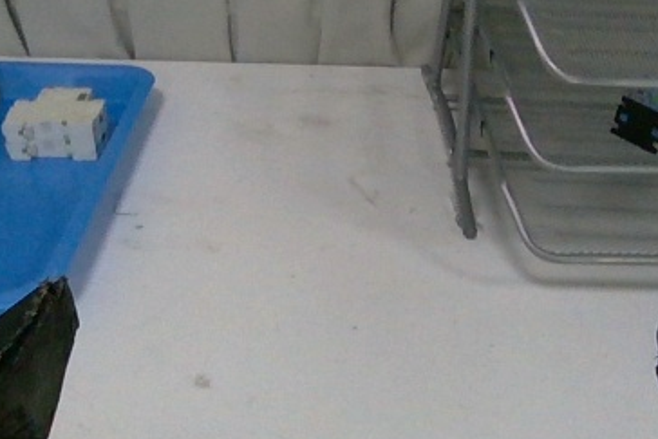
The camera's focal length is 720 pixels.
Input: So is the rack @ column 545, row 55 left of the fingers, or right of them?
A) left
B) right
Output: B)
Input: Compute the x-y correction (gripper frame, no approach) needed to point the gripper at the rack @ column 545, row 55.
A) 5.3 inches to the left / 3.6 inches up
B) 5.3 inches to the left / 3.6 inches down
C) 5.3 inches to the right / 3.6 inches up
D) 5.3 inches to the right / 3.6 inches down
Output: D)
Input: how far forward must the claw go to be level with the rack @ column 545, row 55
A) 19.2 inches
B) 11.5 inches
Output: B)
